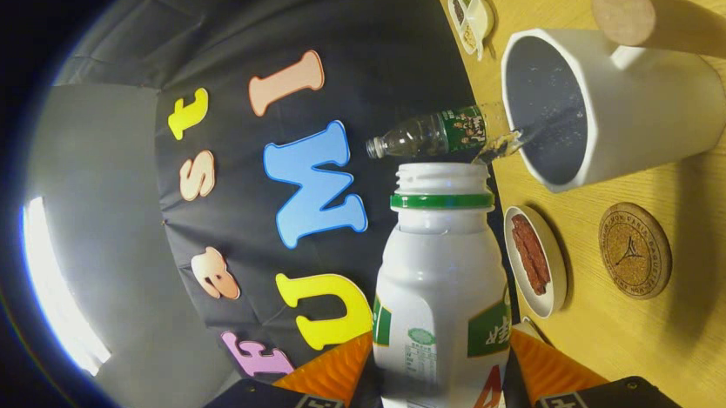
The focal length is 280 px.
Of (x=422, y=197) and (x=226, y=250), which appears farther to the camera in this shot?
(x=226, y=250)

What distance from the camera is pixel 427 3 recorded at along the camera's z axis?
70.2cm

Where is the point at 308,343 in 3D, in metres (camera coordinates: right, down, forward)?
(-0.235, 0.565, 0.923)

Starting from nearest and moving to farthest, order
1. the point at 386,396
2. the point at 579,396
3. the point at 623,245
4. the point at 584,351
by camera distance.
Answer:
1. the point at 579,396
2. the point at 386,396
3. the point at 623,245
4. the point at 584,351

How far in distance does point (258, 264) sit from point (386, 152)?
76.8 cm

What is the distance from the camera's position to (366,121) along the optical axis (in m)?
0.795

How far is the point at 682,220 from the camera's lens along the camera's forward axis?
0.288 ft

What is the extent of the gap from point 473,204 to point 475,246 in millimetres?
16

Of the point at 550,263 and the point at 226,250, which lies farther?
the point at 226,250

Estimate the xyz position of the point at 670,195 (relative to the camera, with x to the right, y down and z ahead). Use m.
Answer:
(0.183, -0.010, 0.097)

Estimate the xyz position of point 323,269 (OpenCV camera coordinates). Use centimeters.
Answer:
(-13.1, 22.8, 87.1)

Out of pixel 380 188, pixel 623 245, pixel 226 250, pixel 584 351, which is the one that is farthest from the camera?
pixel 226 250

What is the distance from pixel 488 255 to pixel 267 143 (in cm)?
91.5

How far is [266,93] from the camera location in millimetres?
881

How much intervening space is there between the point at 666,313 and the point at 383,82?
0.855 metres

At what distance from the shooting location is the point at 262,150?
89.9 centimetres

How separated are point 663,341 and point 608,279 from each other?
9.9 cm

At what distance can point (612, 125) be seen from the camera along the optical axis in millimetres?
59

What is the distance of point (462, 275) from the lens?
85mm

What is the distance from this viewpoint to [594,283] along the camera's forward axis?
0.215 m

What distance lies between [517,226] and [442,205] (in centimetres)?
35.4

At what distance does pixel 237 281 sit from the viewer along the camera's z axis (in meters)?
0.984

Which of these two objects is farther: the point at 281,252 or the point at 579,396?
the point at 281,252
